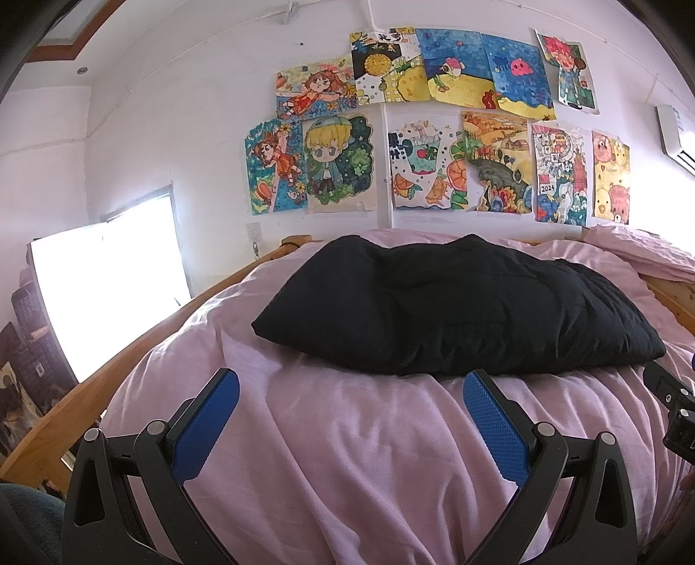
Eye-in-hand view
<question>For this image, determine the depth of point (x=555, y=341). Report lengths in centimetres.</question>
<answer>About 20.2 centimetres.</answer>
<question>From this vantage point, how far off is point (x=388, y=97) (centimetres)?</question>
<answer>71.7 centimetres from the camera.</answer>
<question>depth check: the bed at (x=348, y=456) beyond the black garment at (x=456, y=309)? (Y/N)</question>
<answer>N</answer>
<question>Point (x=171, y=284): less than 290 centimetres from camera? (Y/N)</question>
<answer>Y</answer>
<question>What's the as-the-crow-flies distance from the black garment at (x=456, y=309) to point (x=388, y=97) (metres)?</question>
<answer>That's roughly 0.832 metres.</answer>
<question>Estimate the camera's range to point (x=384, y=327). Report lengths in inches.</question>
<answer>Approximately 9.8 inches.</answer>
